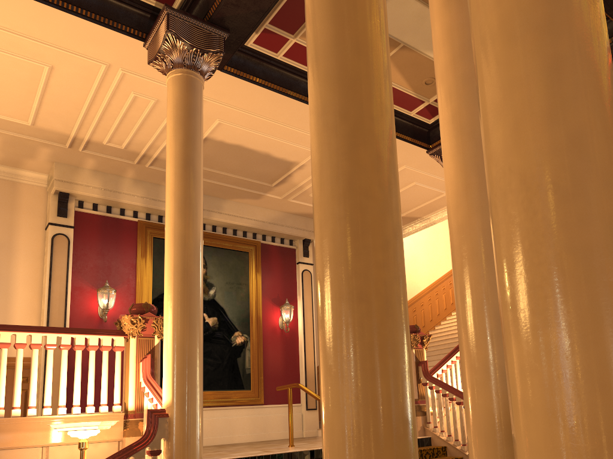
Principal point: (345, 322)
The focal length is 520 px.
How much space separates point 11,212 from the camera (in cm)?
857

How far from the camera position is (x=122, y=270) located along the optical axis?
928cm

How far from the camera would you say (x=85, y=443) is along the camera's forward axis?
4.61 m

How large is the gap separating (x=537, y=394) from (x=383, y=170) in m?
1.10

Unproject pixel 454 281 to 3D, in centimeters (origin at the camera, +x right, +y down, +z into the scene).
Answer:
(52, -20, 256)

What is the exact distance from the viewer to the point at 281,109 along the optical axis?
7494mm

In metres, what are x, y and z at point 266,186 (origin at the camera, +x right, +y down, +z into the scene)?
(-1.58, -2.59, 9.90)

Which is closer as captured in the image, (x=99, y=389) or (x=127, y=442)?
(x=127, y=442)

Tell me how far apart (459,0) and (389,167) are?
4.27 feet

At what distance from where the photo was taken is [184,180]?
4.94 m

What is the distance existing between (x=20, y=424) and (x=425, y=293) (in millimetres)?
11053

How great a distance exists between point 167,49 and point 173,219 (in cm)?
174

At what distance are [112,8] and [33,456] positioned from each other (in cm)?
449

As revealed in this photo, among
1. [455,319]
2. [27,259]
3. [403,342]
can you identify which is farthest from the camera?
[455,319]

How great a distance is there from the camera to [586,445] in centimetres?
113

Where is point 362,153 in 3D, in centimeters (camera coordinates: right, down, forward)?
(5, -63, 194)

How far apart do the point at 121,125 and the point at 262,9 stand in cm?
353

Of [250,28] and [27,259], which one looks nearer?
[250,28]

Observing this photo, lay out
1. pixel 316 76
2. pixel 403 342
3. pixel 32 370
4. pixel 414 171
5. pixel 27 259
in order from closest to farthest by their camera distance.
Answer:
1. pixel 403 342
2. pixel 316 76
3. pixel 32 370
4. pixel 27 259
5. pixel 414 171

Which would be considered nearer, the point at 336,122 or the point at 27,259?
the point at 336,122

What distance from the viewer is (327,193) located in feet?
6.40

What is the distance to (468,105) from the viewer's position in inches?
100

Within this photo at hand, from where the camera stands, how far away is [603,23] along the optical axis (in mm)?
1355
